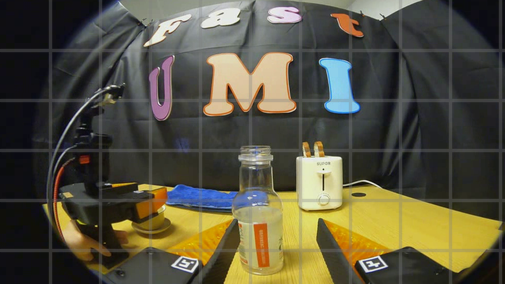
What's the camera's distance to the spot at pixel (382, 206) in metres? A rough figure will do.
0.33
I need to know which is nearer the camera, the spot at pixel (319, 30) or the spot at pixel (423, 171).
spot at pixel (423, 171)
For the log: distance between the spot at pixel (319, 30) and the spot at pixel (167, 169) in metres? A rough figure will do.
1.08
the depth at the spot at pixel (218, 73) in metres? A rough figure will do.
0.65
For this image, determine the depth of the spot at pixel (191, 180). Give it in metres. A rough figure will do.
0.68
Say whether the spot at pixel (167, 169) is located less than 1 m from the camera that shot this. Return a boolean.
true
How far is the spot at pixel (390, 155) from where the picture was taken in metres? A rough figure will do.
0.55
